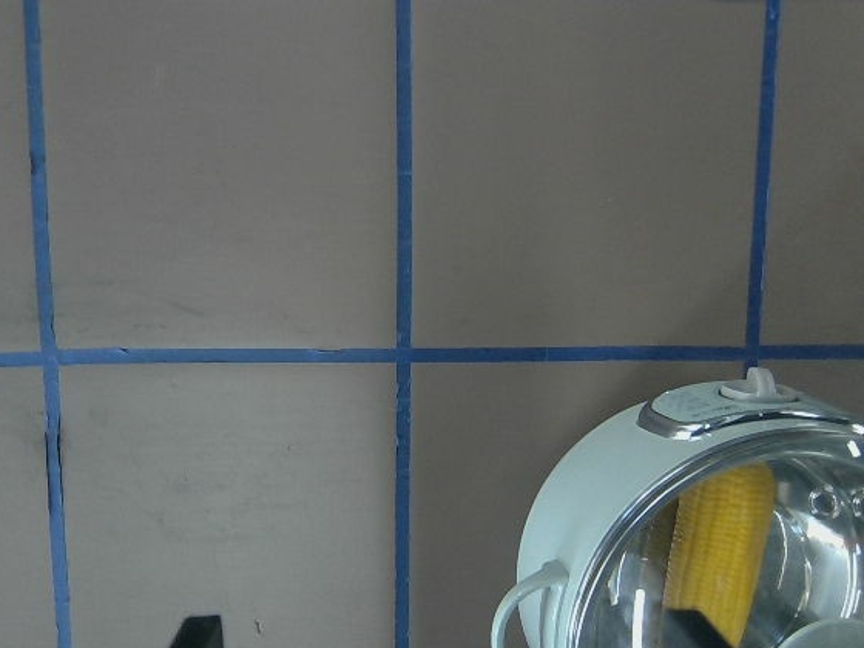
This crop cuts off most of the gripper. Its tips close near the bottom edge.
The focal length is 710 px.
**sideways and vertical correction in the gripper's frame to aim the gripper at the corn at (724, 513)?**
Right by 18.3 cm, then down by 4.8 cm

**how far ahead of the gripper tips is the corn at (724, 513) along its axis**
24.2 cm

